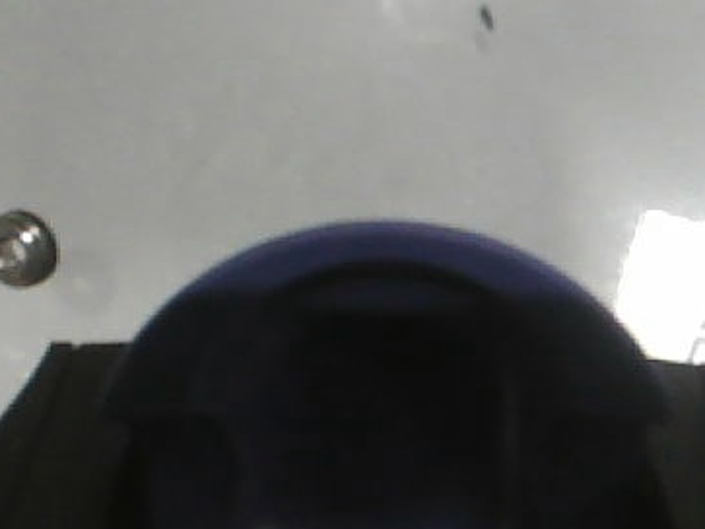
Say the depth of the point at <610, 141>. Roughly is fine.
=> 0.14m.
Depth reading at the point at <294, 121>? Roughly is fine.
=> 0.14m.
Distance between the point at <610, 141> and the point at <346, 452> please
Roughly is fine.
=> 0.07m.
